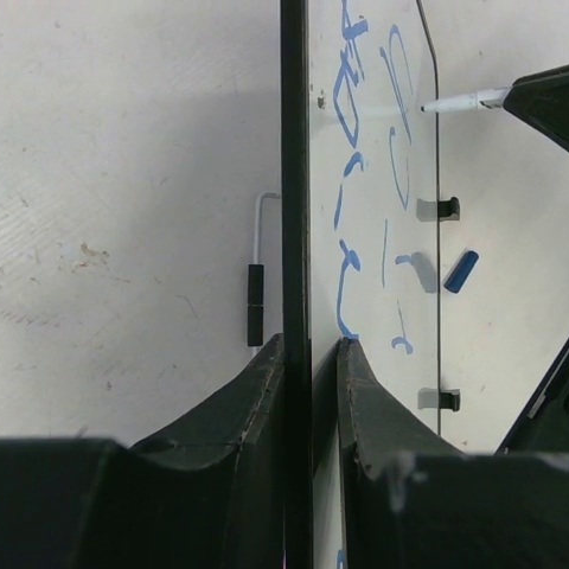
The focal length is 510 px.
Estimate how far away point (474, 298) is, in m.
0.447
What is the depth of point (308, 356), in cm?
11.6
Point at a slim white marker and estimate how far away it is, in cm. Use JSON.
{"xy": [484, 100], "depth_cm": 27.0}
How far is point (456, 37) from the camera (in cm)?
43.3
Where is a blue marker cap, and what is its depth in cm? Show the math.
Position in the image: (470, 257)
Edges: (448, 291), (475, 251)
Size in pixels = √((475 - 448)² + (291 - 251)²) = 48 px
Real size ≈ 4.3 cm
Depth = focal length · real size / size in pixels = 510 · 4.3 / 48 = 45.7 cm
